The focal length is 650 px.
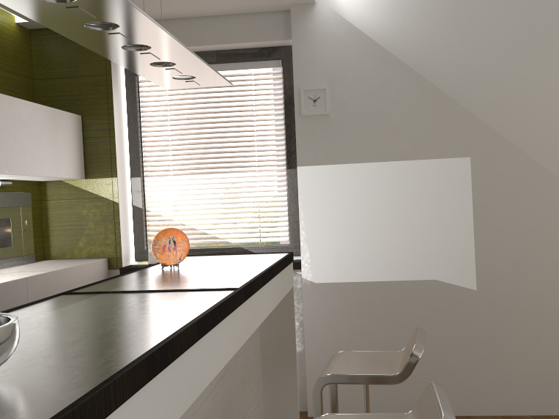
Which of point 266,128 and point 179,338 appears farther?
point 266,128

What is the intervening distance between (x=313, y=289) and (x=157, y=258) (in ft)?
4.60

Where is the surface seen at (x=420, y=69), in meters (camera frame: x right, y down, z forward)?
(0.89, -0.88, 4.08)

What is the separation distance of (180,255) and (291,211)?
1515 millimetres

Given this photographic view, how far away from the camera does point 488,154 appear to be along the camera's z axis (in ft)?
13.2

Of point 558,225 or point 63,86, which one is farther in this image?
point 63,86

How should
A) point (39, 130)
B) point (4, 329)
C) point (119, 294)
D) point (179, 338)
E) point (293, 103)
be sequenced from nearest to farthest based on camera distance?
point (4, 329)
point (179, 338)
point (119, 294)
point (39, 130)
point (293, 103)

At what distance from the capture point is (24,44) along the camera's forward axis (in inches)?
176

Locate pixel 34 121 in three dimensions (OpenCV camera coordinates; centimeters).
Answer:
(-143, -52, 388)

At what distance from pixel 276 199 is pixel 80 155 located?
4.45ft

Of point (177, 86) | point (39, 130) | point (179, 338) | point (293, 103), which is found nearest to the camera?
point (179, 338)

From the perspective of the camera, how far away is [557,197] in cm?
398

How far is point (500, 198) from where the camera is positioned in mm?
4026

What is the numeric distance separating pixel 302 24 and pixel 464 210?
157cm

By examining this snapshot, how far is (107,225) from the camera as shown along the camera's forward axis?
4503 mm

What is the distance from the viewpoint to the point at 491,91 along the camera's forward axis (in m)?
4.02

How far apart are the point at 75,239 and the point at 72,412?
3738 millimetres

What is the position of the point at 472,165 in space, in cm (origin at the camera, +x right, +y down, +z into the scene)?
(121, -28, 405)

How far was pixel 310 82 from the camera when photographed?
4.18 m

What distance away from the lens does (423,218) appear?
410 centimetres

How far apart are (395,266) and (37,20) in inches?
109

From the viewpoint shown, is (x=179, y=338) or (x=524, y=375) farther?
(x=524, y=375)

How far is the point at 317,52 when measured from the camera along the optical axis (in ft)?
13.7
